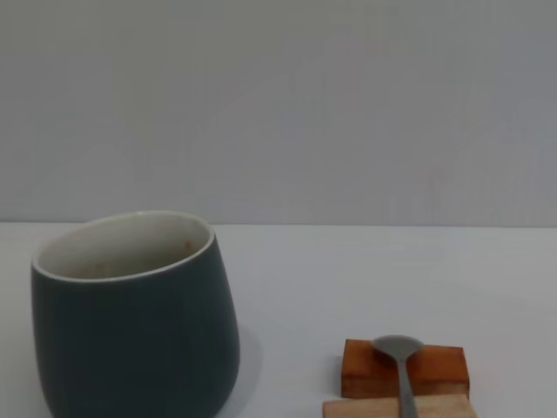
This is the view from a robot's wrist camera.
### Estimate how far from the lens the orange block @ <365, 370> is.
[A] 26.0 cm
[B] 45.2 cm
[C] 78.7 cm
A

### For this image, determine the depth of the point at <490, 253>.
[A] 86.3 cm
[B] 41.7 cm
B

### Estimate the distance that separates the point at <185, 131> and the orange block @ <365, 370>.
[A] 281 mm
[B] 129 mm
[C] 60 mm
A

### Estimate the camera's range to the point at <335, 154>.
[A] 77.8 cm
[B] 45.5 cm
B

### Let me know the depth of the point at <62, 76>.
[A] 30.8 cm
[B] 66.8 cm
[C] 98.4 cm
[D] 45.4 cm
D

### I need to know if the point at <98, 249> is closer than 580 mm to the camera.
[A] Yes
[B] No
A

